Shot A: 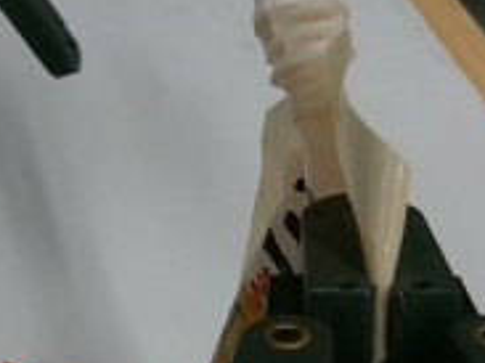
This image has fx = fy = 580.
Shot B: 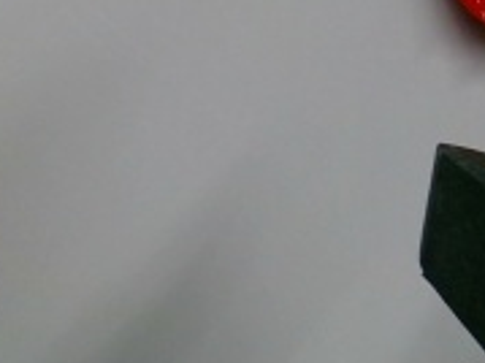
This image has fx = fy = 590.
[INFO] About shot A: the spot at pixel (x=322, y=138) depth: 102 millimeters
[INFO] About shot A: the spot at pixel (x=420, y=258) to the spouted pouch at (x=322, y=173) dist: 28 millimeters
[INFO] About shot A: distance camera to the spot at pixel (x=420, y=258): 85 millimeters
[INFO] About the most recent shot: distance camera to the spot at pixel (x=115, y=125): 191 millimeters
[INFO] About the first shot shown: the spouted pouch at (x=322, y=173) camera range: 106 millimeters
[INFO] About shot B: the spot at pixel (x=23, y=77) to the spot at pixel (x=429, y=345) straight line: 152 millimeters
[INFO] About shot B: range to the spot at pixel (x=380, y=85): 208 millimeters
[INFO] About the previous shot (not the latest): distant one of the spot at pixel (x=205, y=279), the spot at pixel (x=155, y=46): the spot at pixel (x=155, y=46)
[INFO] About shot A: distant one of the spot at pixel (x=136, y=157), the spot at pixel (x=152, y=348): the spot at pixel (x=136, y=157)
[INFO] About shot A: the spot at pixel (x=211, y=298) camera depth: 308 millimeters
